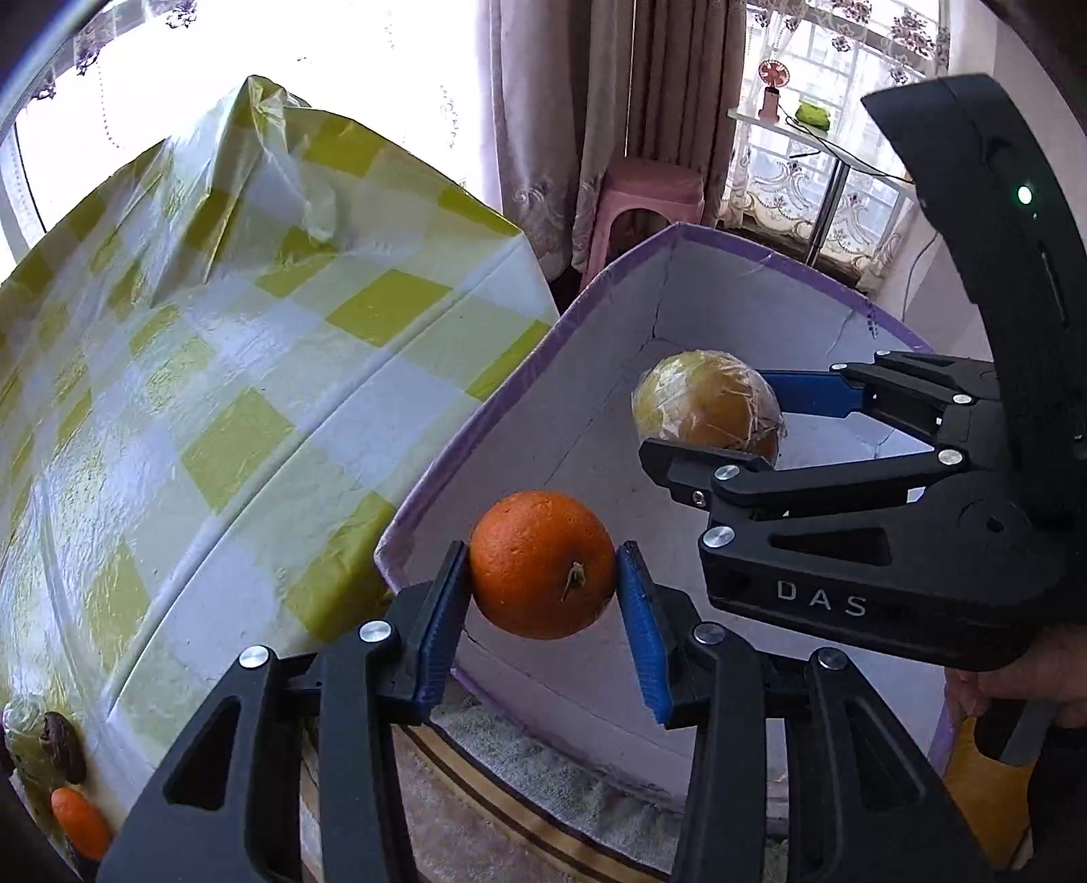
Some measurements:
Q1. 10cm of clearance, enough for the small orange fruit at [541, 556]? Yes or no?
A1. yes

Q2. Between the pink stool and the yellow-and-white checked cloth, what's closest to the camera?
A2. yellow-and-white checked cloth

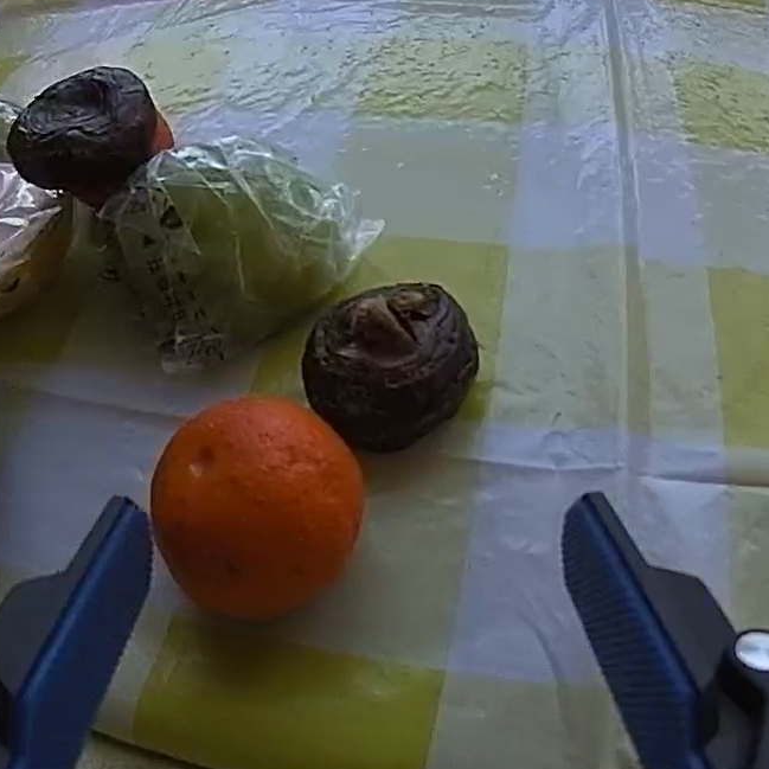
Q3. 8.3cm of clearance, enough for the orange at [254, 488]? Yes or no?
A3. yes

Q4. Between the fruit at [392, 360] and the orange at [254, 488], what's closest to the camera?
A4. orange

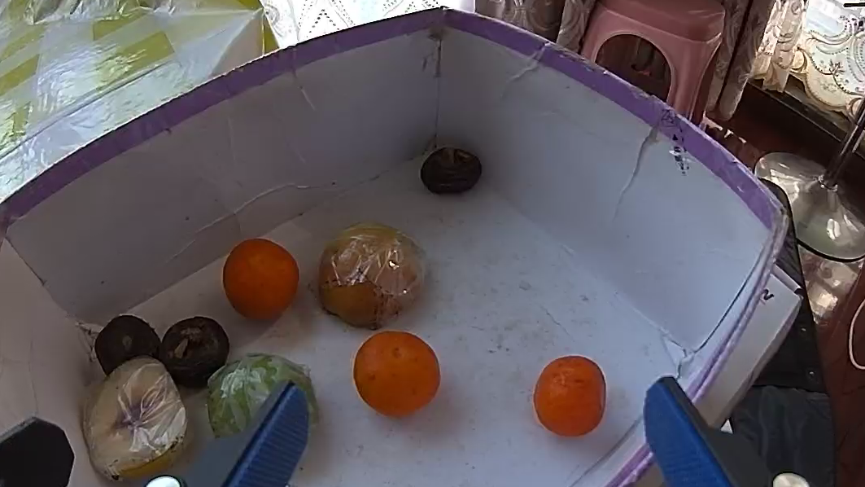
Q5. Between the pink stool and the orange at [396, 368], what's closest to the camera?
A5. orange

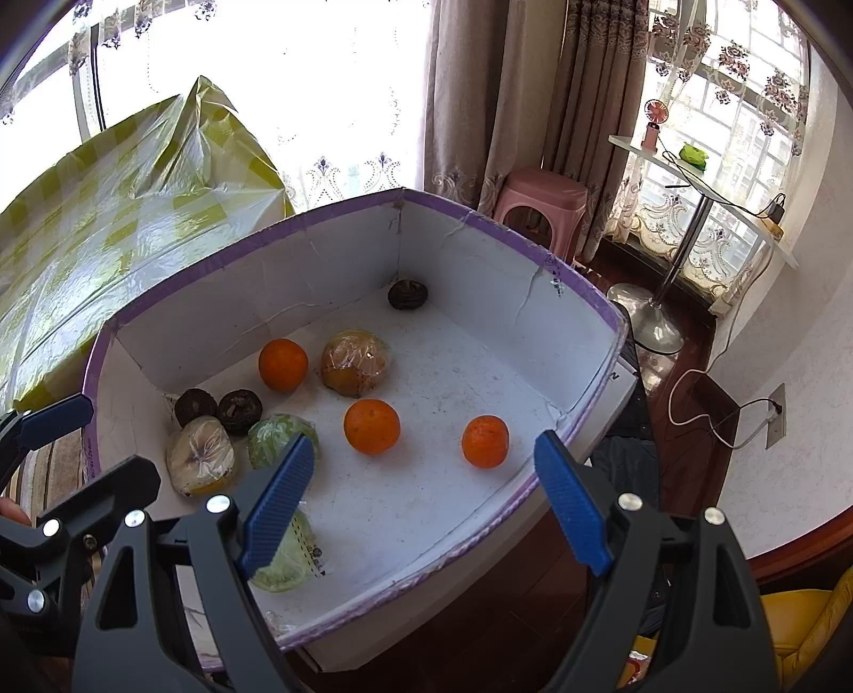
Q6. Between the pink stool and the orange at [371, 422], what's closest to the camera?
A6. orange

